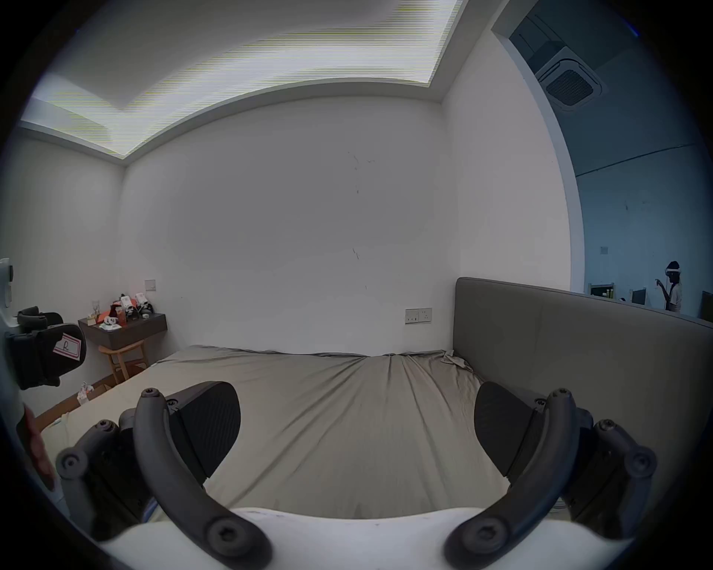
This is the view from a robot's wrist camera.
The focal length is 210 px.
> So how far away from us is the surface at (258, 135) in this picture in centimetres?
117
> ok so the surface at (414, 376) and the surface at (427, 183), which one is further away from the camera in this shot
surface at (427, 183)
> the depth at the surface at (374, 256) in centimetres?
127
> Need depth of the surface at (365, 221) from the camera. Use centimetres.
125
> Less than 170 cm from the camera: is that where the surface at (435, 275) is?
Yes.
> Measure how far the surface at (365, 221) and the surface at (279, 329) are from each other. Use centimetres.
89
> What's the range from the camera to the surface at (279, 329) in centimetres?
131
